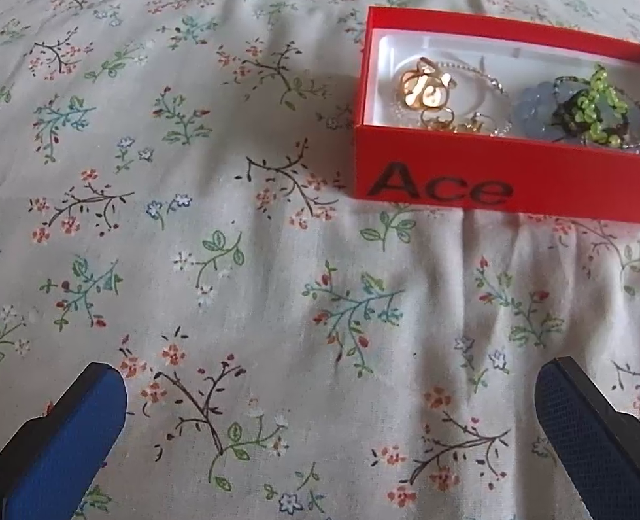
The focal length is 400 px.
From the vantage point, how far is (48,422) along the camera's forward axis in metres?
0.080

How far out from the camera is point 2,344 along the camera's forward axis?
7.97 inches

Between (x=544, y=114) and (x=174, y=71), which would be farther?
(x=174, y=71)

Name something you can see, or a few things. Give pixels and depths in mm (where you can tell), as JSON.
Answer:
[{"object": "green bead bracelet", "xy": [597, 103]}, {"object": "floral bedspread", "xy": [227, 143], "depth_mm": 260}]

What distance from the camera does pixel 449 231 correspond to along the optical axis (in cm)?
23.9

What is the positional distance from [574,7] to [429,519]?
1.366ft

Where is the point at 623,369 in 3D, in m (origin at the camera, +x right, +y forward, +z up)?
(0.144, 0.192, -0.056)

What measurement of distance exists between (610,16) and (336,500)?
44.8 centimetres

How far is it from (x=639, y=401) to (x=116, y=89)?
0.352 metres

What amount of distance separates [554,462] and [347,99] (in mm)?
230

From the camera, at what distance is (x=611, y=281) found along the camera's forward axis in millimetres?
214

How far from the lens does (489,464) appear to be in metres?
0.180

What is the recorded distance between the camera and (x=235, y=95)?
0.914 feet

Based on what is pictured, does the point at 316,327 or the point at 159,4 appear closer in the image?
the point at 316,327

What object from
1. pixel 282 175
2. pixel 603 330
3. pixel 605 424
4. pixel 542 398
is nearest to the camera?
pixel 605 424

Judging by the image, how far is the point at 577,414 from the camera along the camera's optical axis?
0.285 ft

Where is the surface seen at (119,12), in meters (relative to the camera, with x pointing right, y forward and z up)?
(-0.166, 0.326, 0.197)

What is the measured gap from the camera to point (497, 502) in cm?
17.1
